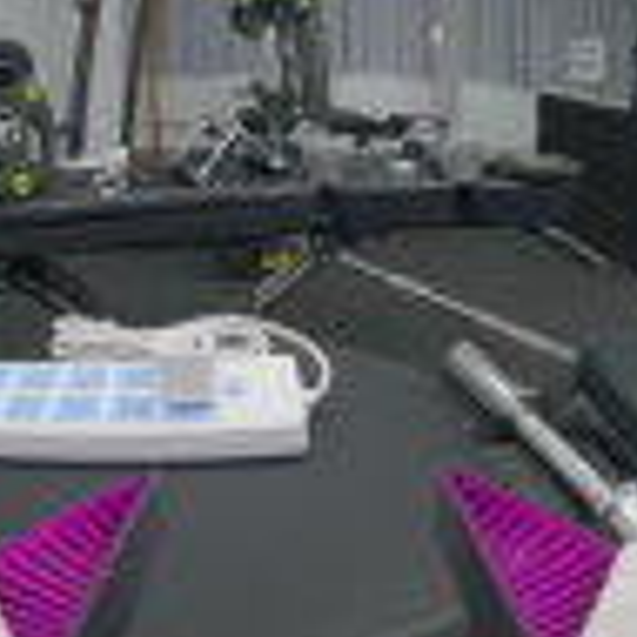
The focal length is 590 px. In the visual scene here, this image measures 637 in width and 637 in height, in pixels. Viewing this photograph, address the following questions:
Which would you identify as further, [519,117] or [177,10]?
[519,117]

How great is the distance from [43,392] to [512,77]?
5.039 m

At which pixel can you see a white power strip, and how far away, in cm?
(103, 392), 44.0 cm

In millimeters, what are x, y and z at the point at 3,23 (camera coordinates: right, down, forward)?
(-1549, -1409, 2300)

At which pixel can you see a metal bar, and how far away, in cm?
[492, 392], 57.9 cm

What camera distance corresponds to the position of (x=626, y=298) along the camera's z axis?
2081 mm

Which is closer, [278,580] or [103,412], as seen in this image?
[278,580]

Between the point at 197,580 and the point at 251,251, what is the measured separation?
6.368ft

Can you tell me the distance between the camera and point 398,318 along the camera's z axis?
1.908m

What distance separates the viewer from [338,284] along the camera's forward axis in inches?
84.79

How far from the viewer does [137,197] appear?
0.862 metres

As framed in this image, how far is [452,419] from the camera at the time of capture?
493 millimetres

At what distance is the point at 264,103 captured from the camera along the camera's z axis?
2440mm

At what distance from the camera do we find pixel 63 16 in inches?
127.79

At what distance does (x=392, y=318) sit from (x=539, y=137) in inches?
70.03

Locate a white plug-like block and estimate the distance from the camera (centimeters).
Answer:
[191,378], 41.6 centimeters

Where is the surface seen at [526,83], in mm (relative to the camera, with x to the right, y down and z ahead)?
(1843, -2014, 4621)

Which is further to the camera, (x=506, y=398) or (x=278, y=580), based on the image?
(x=506, y=398)

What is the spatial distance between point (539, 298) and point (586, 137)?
108.5cm

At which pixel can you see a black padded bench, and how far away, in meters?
[325, 452], 0.439 meters

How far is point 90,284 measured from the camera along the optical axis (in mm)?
2146
